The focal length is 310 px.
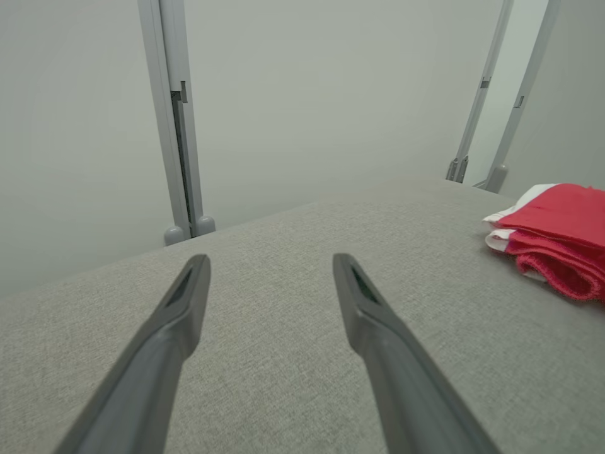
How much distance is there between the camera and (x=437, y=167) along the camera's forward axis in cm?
115.2

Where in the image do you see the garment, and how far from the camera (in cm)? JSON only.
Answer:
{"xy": [587, 246], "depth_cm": 25.9}

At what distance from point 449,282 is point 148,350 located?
0.273m

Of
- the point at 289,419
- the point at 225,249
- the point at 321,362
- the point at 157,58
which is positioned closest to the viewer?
the point at 289,419

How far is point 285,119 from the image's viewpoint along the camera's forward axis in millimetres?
678

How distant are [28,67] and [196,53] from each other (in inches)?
9.54

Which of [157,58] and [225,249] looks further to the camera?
[157,58]

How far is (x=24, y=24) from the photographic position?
0.360 m

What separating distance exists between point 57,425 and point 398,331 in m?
0.189

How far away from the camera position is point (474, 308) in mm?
252

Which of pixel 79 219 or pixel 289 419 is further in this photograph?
pixel 79 219

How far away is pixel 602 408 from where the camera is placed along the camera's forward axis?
0.186 metres

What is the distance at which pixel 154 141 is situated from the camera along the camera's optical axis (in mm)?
521

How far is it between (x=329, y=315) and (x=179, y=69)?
48.5 cm

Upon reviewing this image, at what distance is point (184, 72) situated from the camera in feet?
1.688

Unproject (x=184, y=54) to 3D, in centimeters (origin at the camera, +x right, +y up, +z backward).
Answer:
(-19.4, 28.4, -50.4)

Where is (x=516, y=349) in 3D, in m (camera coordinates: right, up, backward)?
(0.149, -0.085, -0.219)

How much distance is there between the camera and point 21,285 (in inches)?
18.29
